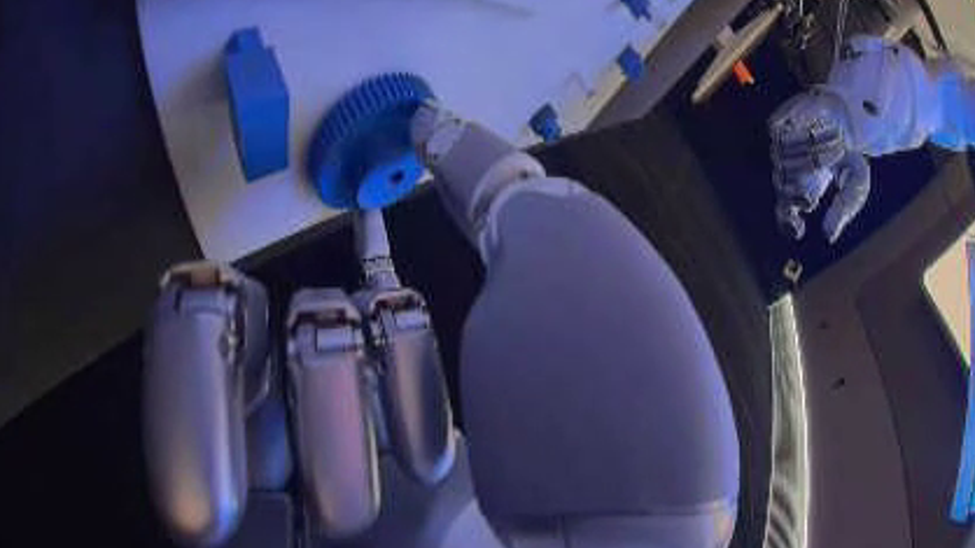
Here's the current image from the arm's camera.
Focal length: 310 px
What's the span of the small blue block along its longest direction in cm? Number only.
3.0
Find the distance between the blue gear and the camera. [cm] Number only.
11.1
